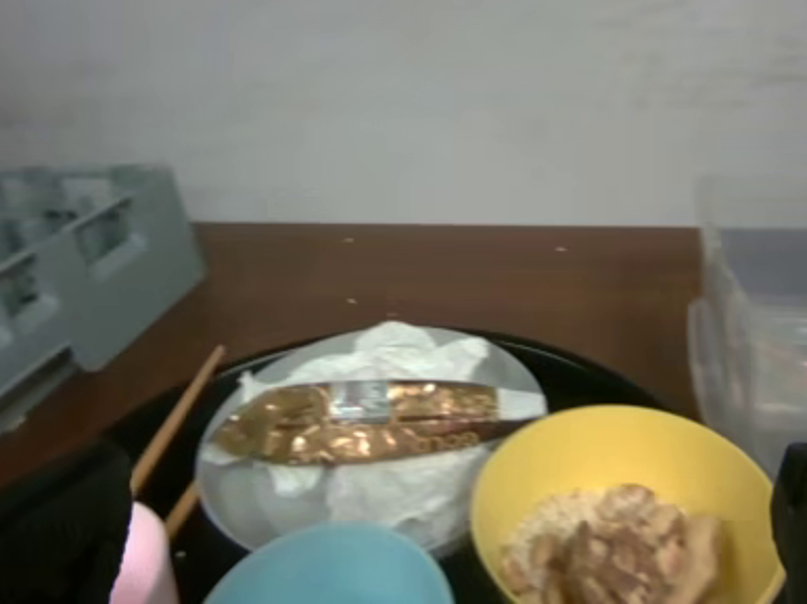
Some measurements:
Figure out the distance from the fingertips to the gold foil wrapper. Around 0.266 meters to the gold foil wrapper.
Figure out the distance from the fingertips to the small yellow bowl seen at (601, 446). Around 0.239 meters to the small yellow bowl.
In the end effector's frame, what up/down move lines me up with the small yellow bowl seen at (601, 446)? Move 0.152 meters down.
